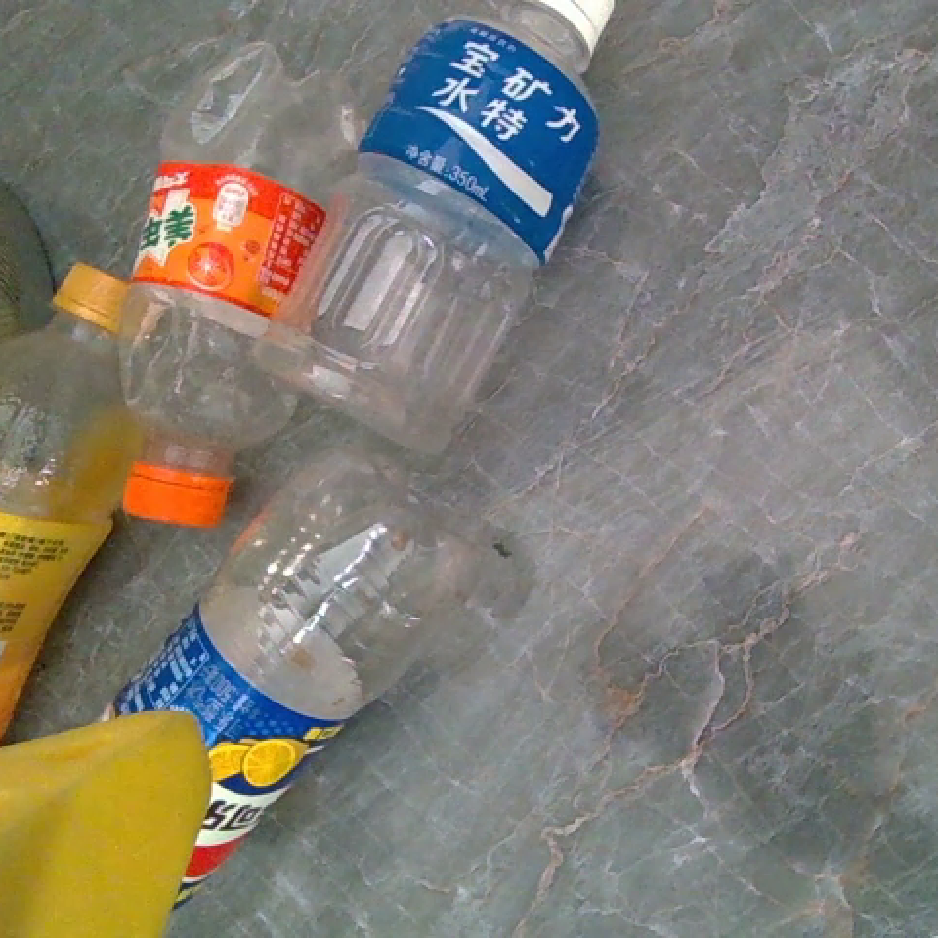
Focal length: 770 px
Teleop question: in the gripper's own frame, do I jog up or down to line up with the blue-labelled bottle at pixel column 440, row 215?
Up
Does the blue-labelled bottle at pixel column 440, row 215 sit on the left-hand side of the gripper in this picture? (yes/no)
Yes
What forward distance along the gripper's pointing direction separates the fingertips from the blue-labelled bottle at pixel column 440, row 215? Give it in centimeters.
15.8 cm
